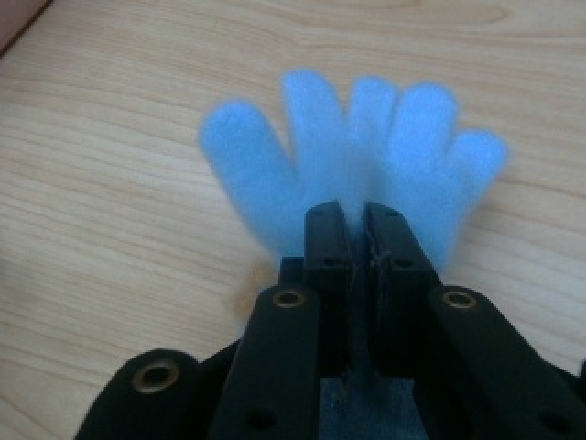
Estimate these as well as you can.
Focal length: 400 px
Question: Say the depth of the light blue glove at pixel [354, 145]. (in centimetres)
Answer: ~13.5 cm

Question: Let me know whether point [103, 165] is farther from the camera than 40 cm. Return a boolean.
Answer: false

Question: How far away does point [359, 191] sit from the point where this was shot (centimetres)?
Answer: ~12.1 cm

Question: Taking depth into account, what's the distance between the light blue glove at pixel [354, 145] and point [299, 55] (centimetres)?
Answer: ~8.3 cm

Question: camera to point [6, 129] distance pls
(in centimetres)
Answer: ~19.7 cm

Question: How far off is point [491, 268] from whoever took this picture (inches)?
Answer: ~5.4 in

